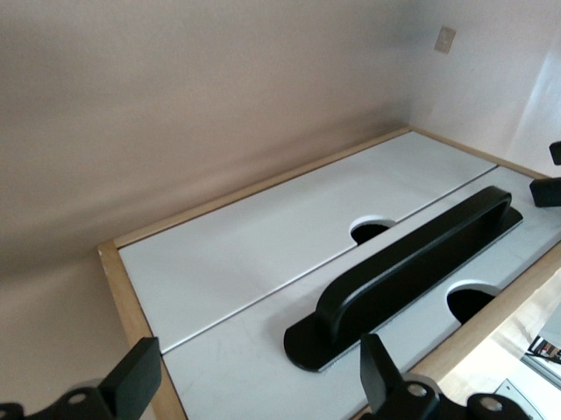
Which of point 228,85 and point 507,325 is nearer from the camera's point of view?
point 507,325

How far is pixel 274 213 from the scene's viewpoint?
0.279 meters

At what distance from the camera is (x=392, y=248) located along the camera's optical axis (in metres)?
0.197

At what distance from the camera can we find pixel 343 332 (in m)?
0.181

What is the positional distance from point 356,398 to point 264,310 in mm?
69

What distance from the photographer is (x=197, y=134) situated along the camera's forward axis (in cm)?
25.5

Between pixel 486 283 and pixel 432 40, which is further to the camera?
pixel 432 40

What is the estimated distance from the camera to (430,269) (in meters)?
0.215

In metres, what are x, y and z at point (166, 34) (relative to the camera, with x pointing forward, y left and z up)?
(0.210, 0.073, 0.112)

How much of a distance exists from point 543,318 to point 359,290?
250mm

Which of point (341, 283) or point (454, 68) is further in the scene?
point (454, 68)

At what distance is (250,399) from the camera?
0.159 meters

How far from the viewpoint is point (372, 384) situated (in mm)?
128

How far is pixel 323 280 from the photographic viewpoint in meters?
0.219

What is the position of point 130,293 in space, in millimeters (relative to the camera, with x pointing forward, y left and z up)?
(216, 98, -51)

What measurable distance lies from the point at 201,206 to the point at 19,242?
0.125 meters

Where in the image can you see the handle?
(413, 262)

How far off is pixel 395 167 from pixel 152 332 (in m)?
0.257
